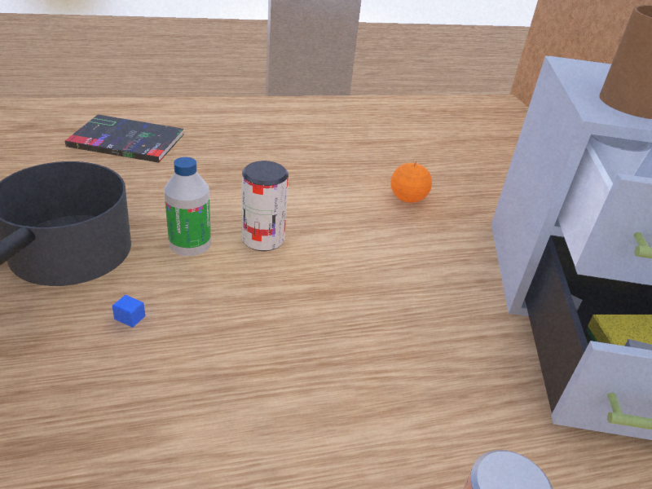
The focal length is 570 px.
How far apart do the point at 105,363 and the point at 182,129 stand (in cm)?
59.3

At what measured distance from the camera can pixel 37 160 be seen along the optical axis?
1.001 metres

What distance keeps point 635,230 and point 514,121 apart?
2.686 feet

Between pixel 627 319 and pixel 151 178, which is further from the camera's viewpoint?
pixel 151 178

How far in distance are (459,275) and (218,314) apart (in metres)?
0.360

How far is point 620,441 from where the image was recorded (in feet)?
2.090

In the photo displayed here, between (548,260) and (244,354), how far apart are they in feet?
1.317

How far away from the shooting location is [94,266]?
758 mm

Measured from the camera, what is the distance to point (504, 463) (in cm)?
46.1

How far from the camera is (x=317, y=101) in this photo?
1328mm

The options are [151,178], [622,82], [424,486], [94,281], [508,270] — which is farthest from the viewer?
[151,178]

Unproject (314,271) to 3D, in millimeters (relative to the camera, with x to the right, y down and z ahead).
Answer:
(-16, 40, 826)

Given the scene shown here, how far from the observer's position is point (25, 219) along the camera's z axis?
82.7cm

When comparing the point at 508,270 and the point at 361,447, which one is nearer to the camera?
the point at 361,447

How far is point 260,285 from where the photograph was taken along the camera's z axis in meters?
0.791

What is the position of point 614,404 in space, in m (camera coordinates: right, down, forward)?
(0.293, 0.162, 0.577)

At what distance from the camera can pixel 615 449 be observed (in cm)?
62.8

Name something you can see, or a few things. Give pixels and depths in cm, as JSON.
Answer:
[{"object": "can", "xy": [264, 204], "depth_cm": 79.9}, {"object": "book", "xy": [125, 138], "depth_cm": 107.2}, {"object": "block", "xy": [129, 310], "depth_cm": 69.2}, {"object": "pot", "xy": [59, 206], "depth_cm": 85.8}]
